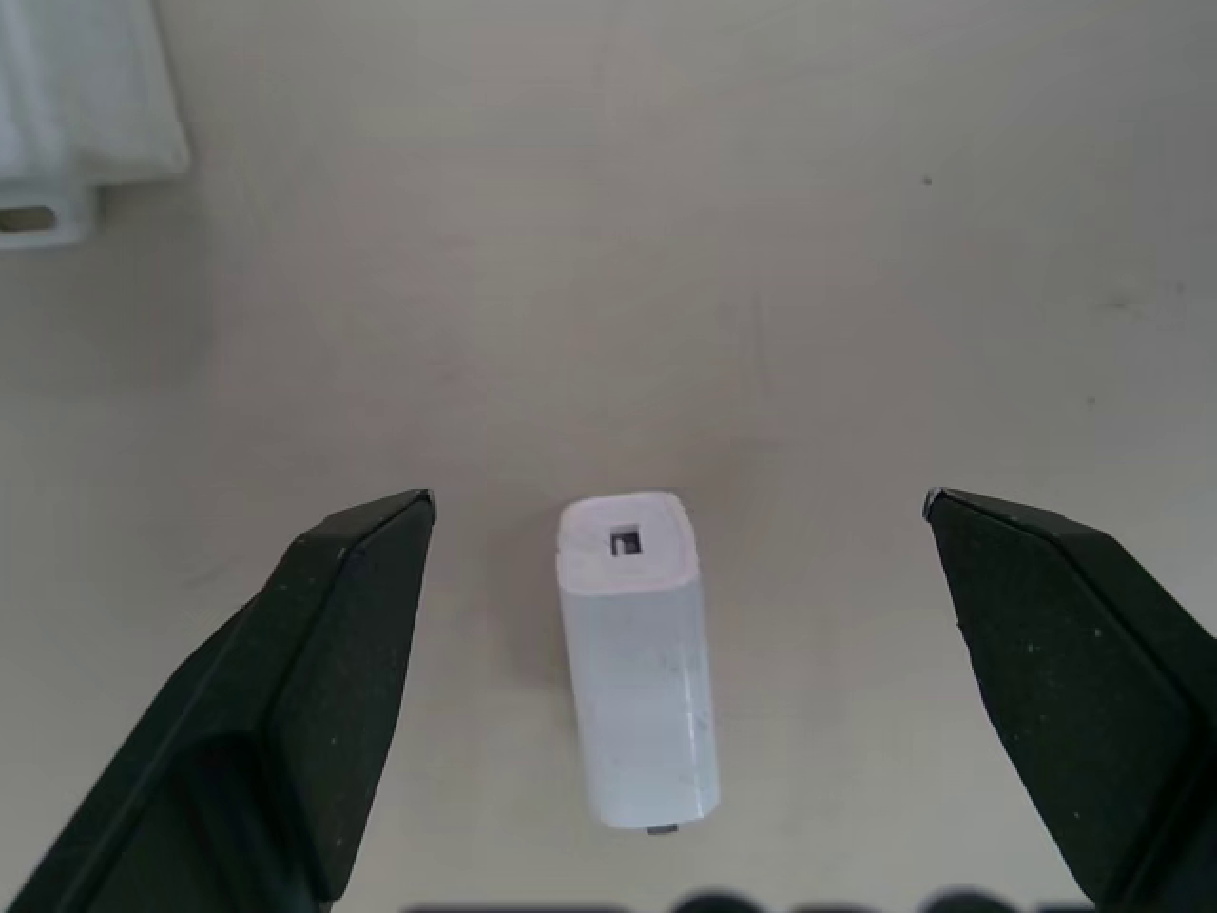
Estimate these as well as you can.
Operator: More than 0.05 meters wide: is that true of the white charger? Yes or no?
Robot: No
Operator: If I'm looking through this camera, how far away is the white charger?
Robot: 0.120 meters
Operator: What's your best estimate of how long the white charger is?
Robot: 0.058 meters
